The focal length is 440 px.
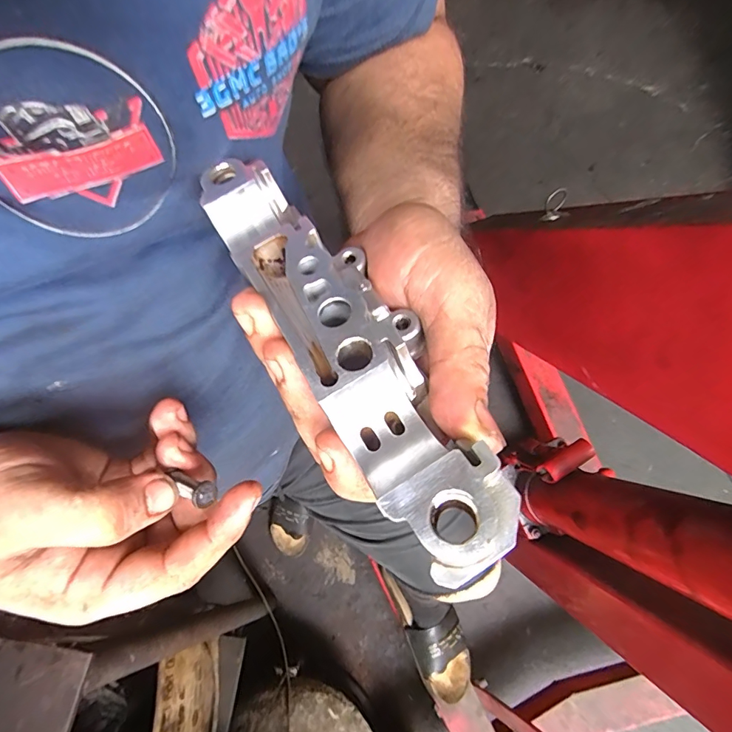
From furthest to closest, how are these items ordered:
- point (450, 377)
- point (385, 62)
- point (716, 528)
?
point (716, 528) → point (385, 62) → point (450, 377)

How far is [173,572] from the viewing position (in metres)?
0.171

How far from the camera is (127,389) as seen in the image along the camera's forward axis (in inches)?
9.14

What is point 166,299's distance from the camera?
0.227 metres

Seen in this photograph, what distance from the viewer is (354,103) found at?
0.270 m

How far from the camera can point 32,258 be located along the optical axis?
0.585 ft

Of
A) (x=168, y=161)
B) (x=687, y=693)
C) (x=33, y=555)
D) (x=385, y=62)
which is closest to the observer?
(x=33, y=555)

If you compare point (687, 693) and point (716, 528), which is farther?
point (687, 693)

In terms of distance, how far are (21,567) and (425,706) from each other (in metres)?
1.160

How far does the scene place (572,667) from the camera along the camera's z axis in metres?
1.050

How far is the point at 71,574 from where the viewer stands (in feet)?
0.550

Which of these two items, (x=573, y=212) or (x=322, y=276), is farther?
(x=573, y=212)

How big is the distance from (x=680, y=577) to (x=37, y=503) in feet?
1.426

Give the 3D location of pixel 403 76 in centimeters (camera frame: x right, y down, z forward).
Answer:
(2.2, -17.0, 26.0)

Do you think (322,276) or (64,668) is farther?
(64,668)

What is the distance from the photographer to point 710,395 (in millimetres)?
254

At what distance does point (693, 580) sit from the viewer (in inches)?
13.11

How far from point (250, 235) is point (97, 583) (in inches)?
6.09

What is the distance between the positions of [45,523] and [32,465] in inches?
0.97

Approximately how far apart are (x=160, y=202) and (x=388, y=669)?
120.3cm

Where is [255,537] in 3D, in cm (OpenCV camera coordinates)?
(-29.9, 46.3, 117.5)

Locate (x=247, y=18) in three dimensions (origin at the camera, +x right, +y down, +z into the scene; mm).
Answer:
(-46, -134, 172)

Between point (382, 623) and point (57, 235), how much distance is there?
1.175 meters
